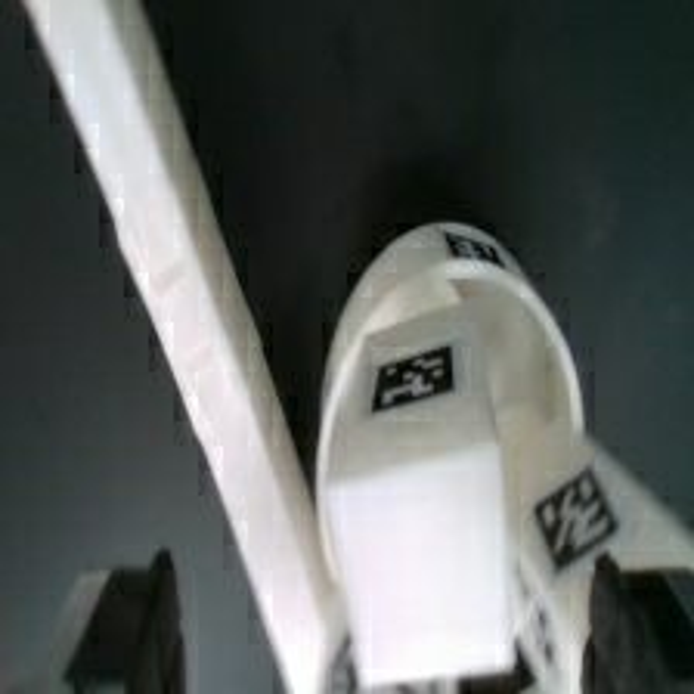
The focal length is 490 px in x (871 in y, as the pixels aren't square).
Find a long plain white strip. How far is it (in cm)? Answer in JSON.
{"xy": [187, 311], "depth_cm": 17.0}
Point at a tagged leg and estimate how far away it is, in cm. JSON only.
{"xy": [435, 388], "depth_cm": 11.8}
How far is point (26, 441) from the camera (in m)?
0.21
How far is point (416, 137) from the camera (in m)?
0.19
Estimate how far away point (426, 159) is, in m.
0.19
